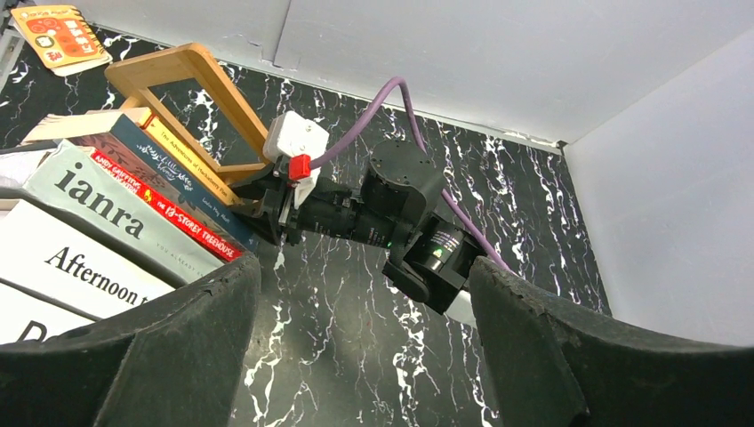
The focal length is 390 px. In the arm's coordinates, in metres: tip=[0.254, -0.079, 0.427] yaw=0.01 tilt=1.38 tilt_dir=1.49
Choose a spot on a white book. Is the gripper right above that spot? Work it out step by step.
White book: pixel (56, 264)
Spot straight below the gripper: (228, 369)
Error right in the picture ≈ -0.140 m
Error up in the picture ≈ 0.028 m
Picture right, in the arm's axes = (cos(yaw), sin(yaw)) = (cos(0.01), sin(0.01)) = (1.000, 0.010)
Picture up, in the arm's axes = (-sin(yaw), cos(yaw)) = (-0.010, 1.000)
Move = error right · picture right + error up · picture up = -0.140 · (1.000, 0.010) + 0.028 · (-0.010, 1.000) = (-0.140, 0.027) m
Goal = tip + move = (0.254, -0.079) + (-0.140, 0.027) = (0.114, -0.052) m
Length of the move = √((-0.140)² + 0.027²) = 0.143 m
Lined up (within 0.02 m)? 0.143 ≥ 0.02, so no
